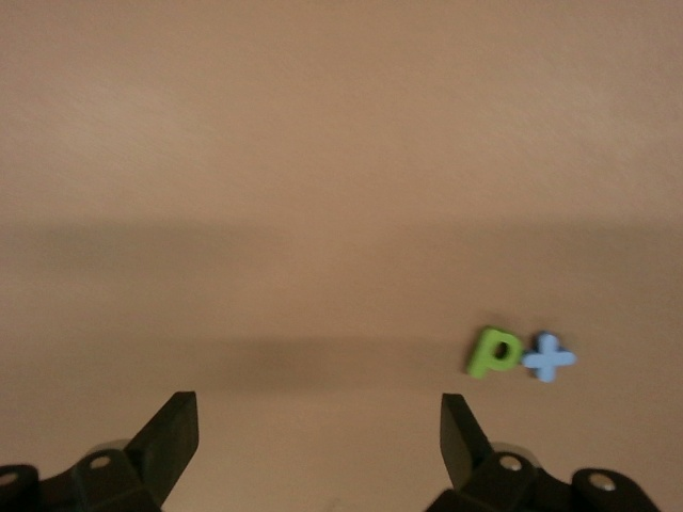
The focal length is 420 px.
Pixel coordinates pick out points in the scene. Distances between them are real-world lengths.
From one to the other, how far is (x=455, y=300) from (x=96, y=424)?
0.801ft

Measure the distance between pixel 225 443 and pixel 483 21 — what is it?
29.3cm

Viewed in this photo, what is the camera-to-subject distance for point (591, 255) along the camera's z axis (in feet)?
0.785

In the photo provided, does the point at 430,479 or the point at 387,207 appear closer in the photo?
the point at 387,207

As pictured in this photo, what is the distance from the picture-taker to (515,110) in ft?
0.740

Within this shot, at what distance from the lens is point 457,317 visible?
0.248 meters

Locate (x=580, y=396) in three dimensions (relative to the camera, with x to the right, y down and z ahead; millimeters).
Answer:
(147, 85, 256)

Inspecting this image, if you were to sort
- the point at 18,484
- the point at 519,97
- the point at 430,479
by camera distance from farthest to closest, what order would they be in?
the point at 430,479
the point at 519,97
the point at 18,484

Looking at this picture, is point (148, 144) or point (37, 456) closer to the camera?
point (148, 144)

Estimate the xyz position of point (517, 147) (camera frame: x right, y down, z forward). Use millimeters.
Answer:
(96, -63, 229)

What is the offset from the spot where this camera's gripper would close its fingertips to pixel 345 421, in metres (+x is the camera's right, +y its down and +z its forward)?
(0.011, 0.041, 0.099)

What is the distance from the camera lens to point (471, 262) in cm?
24.2

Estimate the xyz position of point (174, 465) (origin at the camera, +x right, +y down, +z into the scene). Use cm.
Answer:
(-5.4, 6.5, 13.0)

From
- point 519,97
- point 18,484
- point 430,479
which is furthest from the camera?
point 430,479

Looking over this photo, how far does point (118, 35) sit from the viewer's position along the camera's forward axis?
224mm

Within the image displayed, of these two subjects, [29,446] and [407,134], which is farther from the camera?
[29,446]

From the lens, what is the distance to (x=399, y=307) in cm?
24.8

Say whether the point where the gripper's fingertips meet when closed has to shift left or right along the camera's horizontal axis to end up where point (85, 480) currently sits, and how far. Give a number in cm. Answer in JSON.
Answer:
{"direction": "left", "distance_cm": 5.1}

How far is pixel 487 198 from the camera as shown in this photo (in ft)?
0.770

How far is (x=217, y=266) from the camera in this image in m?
0.246

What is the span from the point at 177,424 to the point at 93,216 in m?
0.165

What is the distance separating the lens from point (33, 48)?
227 mm

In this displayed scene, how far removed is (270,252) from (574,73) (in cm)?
19.5

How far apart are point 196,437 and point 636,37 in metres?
0.285

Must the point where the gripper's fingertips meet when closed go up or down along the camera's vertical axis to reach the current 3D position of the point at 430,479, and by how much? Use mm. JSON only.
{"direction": "down", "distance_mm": 81}

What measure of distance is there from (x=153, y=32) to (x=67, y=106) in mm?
65

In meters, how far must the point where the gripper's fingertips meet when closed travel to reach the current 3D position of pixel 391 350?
0.097
